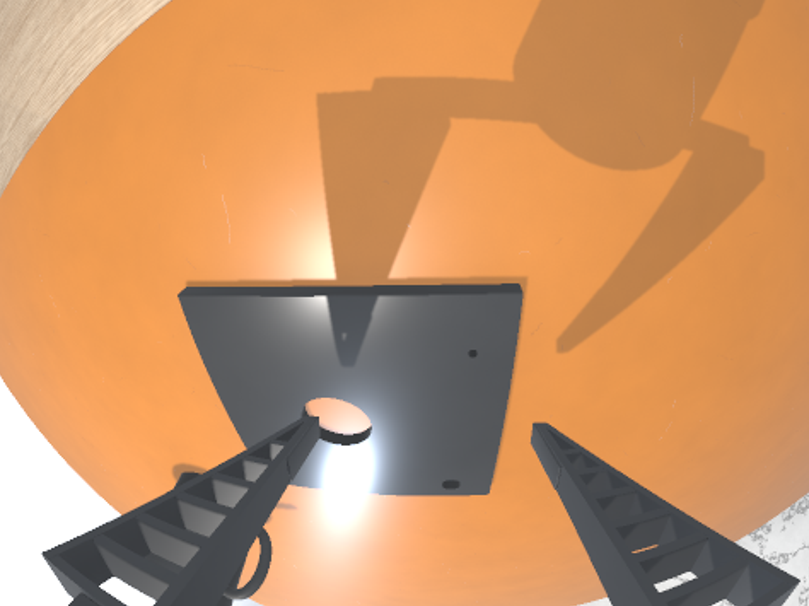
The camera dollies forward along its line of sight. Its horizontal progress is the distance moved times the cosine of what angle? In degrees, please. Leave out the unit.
60
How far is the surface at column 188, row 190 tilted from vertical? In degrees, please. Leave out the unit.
90
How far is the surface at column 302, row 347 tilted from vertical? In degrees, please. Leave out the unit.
90
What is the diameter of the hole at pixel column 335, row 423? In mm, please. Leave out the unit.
40
